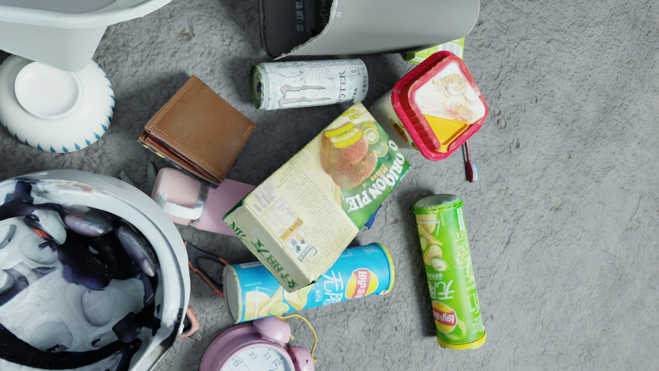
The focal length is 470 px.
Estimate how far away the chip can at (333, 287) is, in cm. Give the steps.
Edges: (223, 296), (393, 263)
Real size across the line of sight ≈ 21.8 cm
Size in the image = √((393 − 223)² + (296 − 263)²) = 173 px
Distance from the camera = focal length × real size ÷ size in the image = 470 × 21.8 ÷ 173 = 59.2 cm
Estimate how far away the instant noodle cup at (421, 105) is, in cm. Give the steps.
Edges: (392, 139), (470, 73)
Real size across the line of sight ≈ 13.7 cm
Size in the image = √((470 − 392)² + (139 − 73)²) = 102 px
Distance from the camera = focal length × real size ÷ size in the image = 470 × 13.7 ÷ 102 = 63.1 cm
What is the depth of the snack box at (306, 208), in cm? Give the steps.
Edges: (257, 259), (391, 140)
Real size across the line of sight ≈ 21.4 cm
Size in the image = √((391 − 257)² + (259 − 140)²) = 179 px
Distance from the camera = focal length × real size ÷ size in the image = 470 × 21.4 ÷ 179 = 56.2 cm
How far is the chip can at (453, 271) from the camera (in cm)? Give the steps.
Edges: (436, 194), (464, 349)
Real size across the line of sight ≈ 23.0 cm
Size in the image = √((464 − 436)² + (349 − 194)²) = 158 px
Distance from the camera = focal length × real size ÷ size in the image = 470 × 23.0 ÷ 158 = 68.4 cm
